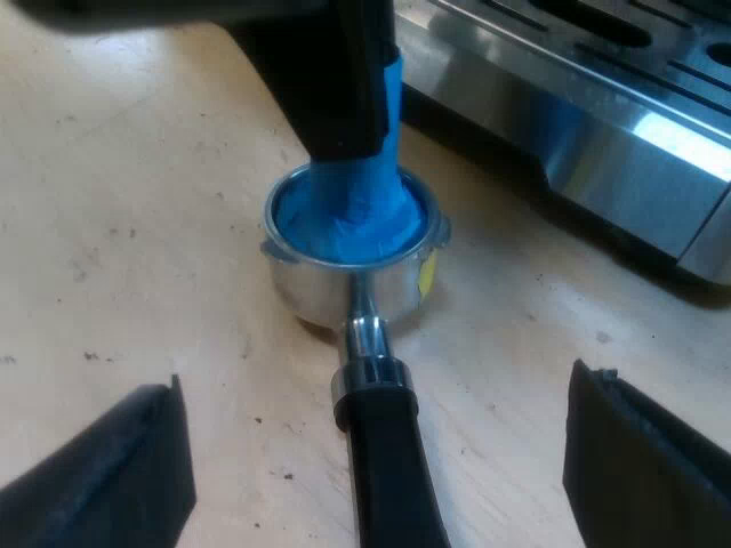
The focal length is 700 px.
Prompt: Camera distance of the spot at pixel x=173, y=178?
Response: Around 292 millimetres

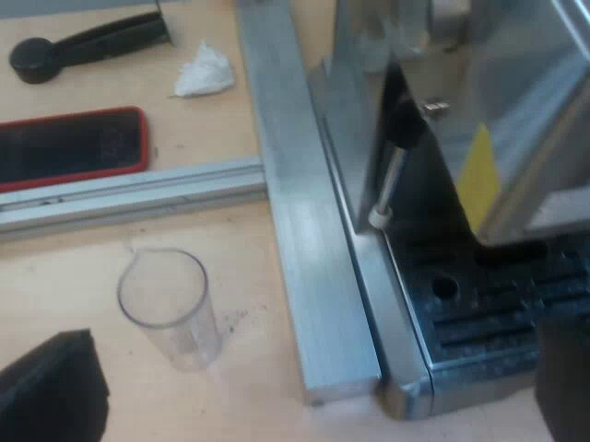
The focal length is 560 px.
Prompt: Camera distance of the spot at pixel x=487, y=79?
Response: Around 189 millimetres

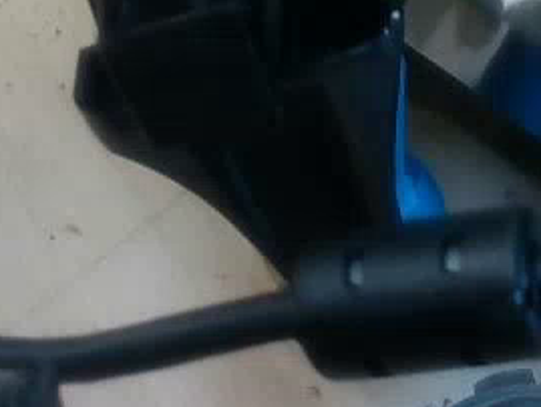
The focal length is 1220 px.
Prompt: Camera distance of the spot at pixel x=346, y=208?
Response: Around 227 millimetres

